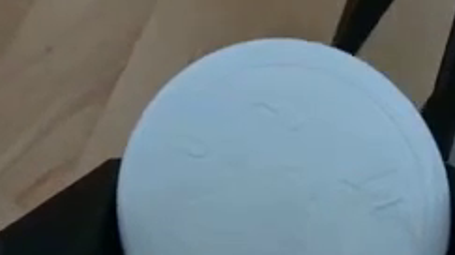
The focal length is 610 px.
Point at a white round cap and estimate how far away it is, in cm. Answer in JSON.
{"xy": [285, 197], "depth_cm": 8.6}
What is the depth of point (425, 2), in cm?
33.2
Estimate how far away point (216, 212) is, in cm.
8.6
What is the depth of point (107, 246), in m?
0.086
